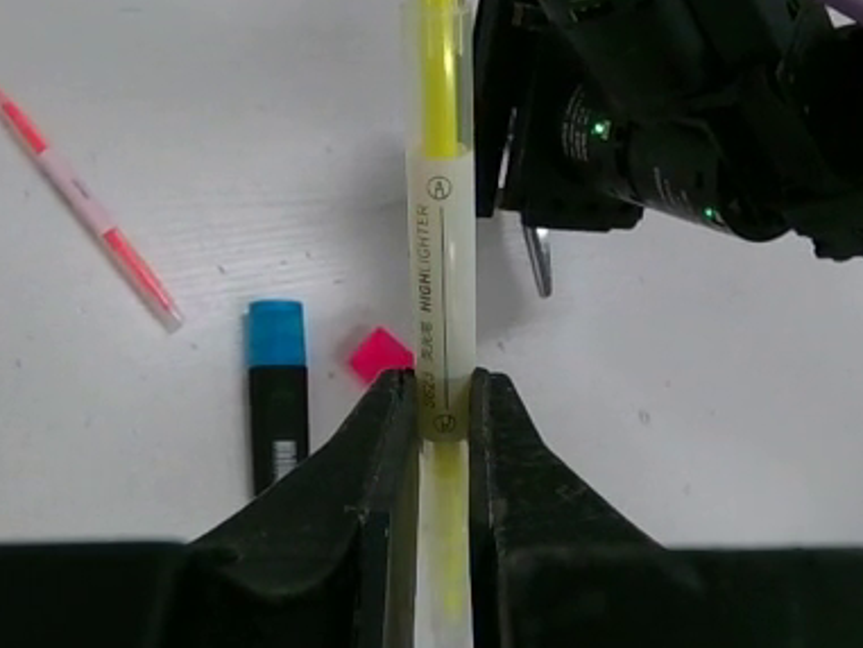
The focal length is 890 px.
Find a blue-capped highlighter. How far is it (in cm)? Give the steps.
Location: (277, 322)
Endpoints: (250, 398), (307, 396)
Apparent size = √((307 - 250)² + (398 - 396)²) = 57 px
Real size ≈ 2.5 cm
Depth = focal length · real size / apparent size = 890 · 2.5 / 57 = 39.0 cm
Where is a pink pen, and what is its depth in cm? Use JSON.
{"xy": [55, 166], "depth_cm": 40.7}
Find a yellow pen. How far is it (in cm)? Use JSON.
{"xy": [438, 16], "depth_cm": 11.6}
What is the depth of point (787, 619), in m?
0.03
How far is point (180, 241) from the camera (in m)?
0.42
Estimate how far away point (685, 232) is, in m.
0.55
